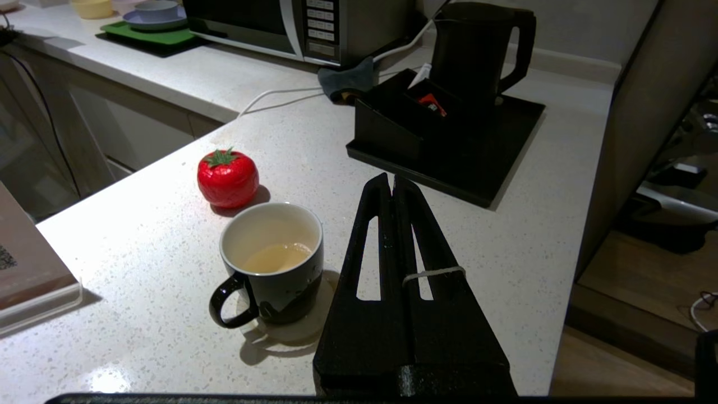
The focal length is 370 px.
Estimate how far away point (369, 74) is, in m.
0.757
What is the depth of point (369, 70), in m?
0.766
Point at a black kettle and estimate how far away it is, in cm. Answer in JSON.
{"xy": [474, 24], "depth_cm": 55.9}
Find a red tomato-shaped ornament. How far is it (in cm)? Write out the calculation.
Location: (228, 175)
Endpoints: (198, 183), (257, 173)
Span in the image = √((257 − 198)² + (183 − 173)²) = 60 px
True span ≈ 7.4 cm
Depth = focal length × true span ÷ span in the image = 370 × 7.4 ÷ 60 = 45.6 cm
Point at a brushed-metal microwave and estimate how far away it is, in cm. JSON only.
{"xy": [330, 32], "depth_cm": 74.9}
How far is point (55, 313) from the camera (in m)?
0.365
